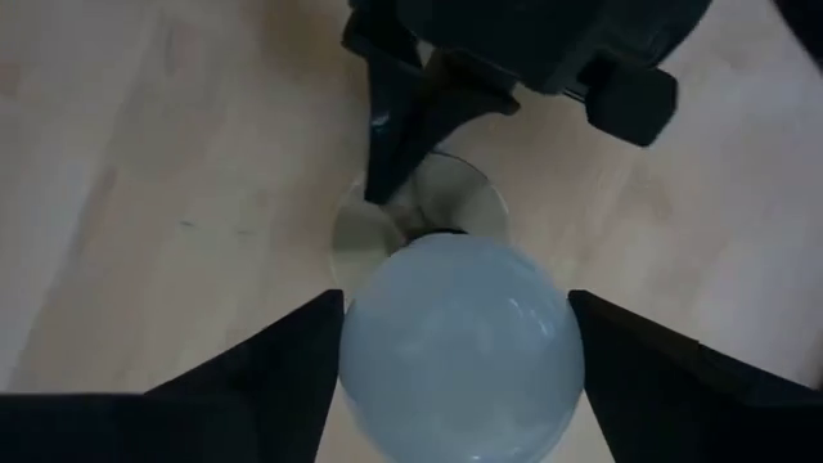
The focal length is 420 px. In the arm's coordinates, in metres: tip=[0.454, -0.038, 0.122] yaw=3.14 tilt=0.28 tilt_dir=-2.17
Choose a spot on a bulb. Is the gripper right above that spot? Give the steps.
Bulb: pixel (457, 347)
Spot straight below the gripper: (453, 304)
Offset right in the image: about -0.004 m
Offset up in the image: about -0.004 m
Image right, in the arm's axes = (cos(yaw), sin(yaw)) = (cos(3.14), sin(3.14)) = (-1.000, 0.002)
Image up, in the arm's axes = (-sin(yaw), cos(yaw)) = (-0.002, -1.000)
Move = offset right * image right + offset up * image up = -0.004 * (-1.000, 0.002) + (-0.004) * (-0.002, -1.000) = (0.004, 0.004) m
New position = tip + move = (0.454, -0.038) + (0.004, 0.004) = (0.458, -0.034) m
Length of the move = sqrt(0.004^2 + 0.004^2) = 0.006 m
Lined up (within 0.02 m)? 0.006 < 0.02, so yes
